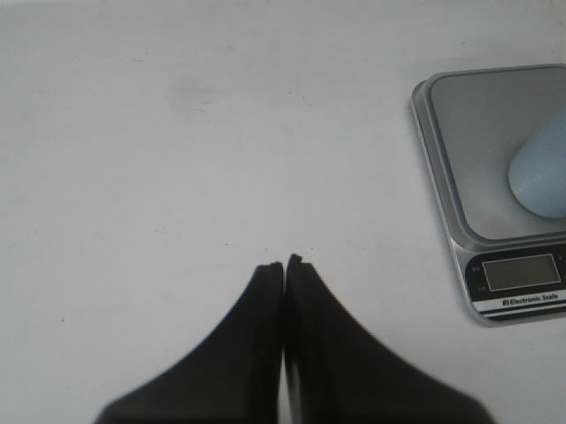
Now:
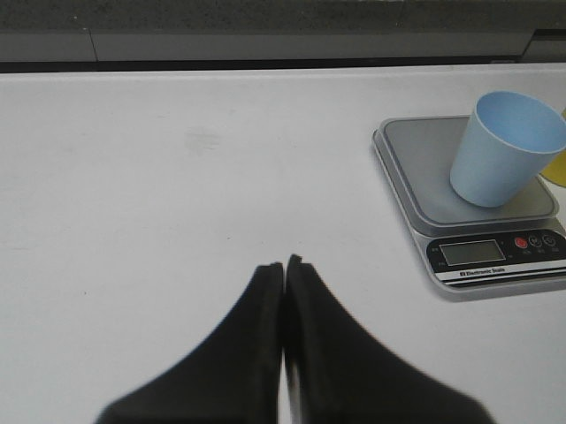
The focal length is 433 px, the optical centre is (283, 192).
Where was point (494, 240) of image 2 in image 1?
[551, 255]
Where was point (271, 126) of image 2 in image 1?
[280, 73]
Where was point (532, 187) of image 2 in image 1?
out of view
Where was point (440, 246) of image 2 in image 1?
[483, 264]
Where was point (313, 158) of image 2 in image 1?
[332, 123]
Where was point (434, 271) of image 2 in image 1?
[472, 299]
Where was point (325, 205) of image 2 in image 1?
[345, 194]
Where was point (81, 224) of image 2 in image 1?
[50, 227]
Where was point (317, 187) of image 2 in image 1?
[336, 168]
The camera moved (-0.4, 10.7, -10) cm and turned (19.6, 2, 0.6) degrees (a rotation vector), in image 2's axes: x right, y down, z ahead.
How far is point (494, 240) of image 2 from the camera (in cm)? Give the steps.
In image 1: (551, 255)
Lens distortion: small
Corrected for the turn = (551, 255) rotated by (-19.6, -2, -0.6) degrees = (561, 414)
Shift in y = 414 - 240 = 174 px
Pixels from centre = 414 - 192 = 222 px
Depth = (focal length * move down - pixels from centre * move ahead) / shift = (433 * 10.7 - 222 * (-10)) / 174 = (4633.1 - (-2220)) / 174 = 6853.1 / 174 = 39.4 cm
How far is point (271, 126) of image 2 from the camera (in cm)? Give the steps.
In image 1: (280, 73)
Lens distortion: small
Corrected for the turn = (280, 73) rotated by (-19.6, -2, -0.6) degrees = (265, 224)
Shift in y = 224 - 126 = 98 px
Pixels from centre = 224 - 192 = 32 px
Depth = (focal length * move down - pixels from centre * move ahead) / shift = (433 * 10.7 - 32 * (-10)) / 98 = (4633.1 - (-320)) / 98 = 4953.1 / 98 = 50.5 cm
